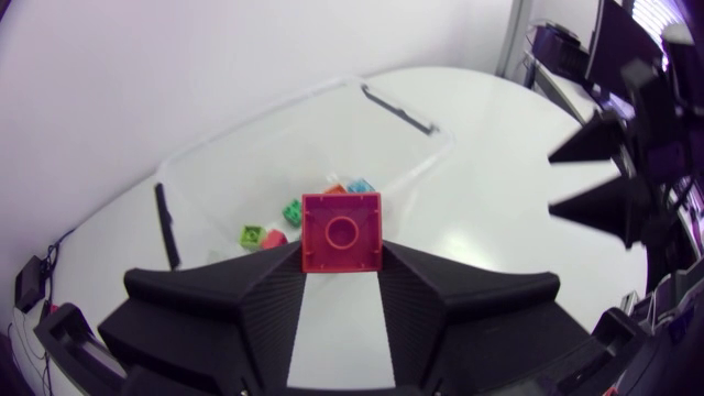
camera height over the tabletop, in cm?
about 32.8 cm

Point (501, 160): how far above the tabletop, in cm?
about 0.0 cm

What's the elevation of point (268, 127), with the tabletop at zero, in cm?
about 15.2 cm

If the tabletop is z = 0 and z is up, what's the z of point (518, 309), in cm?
about 28.1 cm

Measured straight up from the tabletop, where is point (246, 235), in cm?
about 2.1 cm

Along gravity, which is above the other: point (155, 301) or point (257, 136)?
point (155, 301)

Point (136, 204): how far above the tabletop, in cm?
about 0.0 cm

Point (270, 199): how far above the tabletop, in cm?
about 2.2 cm

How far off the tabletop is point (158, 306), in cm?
about 28.5 cm

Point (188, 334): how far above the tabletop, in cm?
about 28.3 cm

